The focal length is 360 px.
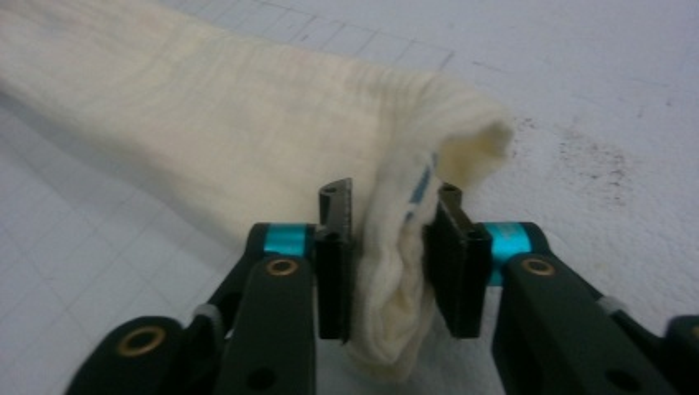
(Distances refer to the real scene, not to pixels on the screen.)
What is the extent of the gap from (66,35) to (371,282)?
0.711 feet

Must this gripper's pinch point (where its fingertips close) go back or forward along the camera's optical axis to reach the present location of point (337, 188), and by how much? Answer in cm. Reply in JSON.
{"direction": "back", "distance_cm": 2.1}

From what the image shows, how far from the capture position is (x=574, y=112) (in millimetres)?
124

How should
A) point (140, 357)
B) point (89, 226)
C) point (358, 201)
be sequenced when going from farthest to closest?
point (89, 226), point (358, 201), point (140, 357)

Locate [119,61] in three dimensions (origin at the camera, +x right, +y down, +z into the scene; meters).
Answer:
(-0.112, -0.066, 0.174)

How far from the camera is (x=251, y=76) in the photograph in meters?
0.148

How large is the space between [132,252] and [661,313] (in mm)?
164

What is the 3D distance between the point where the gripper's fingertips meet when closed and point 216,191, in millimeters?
53

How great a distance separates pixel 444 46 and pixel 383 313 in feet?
0.401

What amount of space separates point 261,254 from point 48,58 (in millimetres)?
196

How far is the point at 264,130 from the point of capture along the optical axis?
0.128 metres

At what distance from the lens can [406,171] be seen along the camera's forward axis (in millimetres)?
91

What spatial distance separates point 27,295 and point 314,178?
11.8cm

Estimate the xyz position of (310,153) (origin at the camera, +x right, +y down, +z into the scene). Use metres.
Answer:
(-0.012, -0.014, 0.116)

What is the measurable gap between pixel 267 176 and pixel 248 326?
72mm

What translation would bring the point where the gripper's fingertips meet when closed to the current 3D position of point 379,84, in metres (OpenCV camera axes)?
(0.002, -0.045, 0.010)

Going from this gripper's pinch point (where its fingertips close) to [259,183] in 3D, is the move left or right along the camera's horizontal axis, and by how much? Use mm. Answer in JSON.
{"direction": "left", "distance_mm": 37}

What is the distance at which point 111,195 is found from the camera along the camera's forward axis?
0.489ft

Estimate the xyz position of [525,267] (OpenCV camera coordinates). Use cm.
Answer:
(3.1, 1.3, 6.4)

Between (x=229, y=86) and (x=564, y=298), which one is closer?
(x=564, y=298)

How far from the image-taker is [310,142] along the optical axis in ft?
0.391

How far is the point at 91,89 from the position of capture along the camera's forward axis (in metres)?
0.168

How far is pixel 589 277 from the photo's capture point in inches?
3.79

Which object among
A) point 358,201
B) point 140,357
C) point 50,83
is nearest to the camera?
point 140,357

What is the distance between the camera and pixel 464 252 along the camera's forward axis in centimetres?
6.9

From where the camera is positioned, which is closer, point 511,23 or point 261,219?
point 261,219

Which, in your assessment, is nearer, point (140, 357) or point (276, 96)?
point (140, 357)
